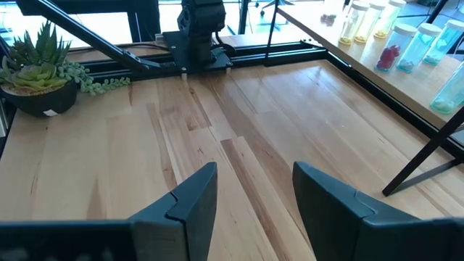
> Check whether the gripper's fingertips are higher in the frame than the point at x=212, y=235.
yes
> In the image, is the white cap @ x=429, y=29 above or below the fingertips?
above
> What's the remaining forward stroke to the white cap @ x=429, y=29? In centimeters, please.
24.0
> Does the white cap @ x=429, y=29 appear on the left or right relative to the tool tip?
right
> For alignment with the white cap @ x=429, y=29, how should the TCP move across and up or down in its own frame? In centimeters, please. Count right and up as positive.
(24.4, 7.3)
